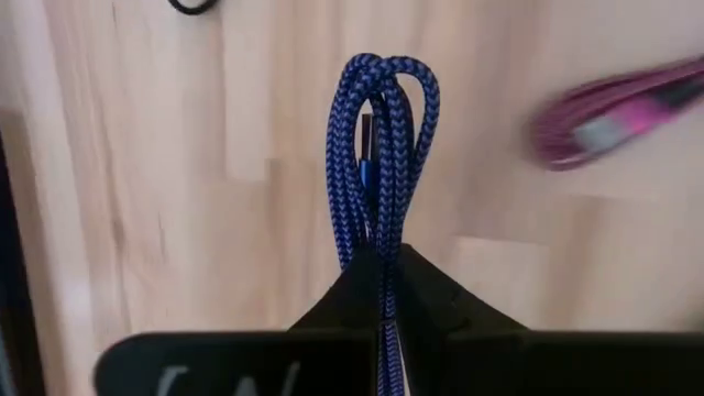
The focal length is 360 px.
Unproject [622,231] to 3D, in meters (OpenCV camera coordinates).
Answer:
(0.124, 0.014, 0.163)

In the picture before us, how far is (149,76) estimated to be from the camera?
7.01 inches

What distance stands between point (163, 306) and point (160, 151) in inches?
3.65

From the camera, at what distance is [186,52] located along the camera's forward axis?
6.79 inches

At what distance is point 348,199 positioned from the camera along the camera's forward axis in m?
0.102

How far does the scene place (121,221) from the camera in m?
0.201

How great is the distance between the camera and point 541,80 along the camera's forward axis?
0.503 feet

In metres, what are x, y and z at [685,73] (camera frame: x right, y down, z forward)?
(0.127, -0.049, 0.136)

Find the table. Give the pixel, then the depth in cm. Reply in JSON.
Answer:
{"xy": [165, 198], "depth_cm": 19.3}

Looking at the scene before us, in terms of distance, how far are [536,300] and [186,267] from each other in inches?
7.43

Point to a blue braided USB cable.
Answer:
(378, 165)

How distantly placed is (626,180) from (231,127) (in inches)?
7.35

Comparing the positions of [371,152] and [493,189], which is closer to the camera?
[371,152]

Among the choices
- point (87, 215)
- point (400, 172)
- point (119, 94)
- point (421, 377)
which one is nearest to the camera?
point (421, 377)

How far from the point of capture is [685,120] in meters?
0.149

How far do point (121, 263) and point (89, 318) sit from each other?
0.049 metres

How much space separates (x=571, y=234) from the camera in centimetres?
16.7

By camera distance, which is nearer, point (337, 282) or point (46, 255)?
point (337, 282)

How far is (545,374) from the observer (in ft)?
0.118
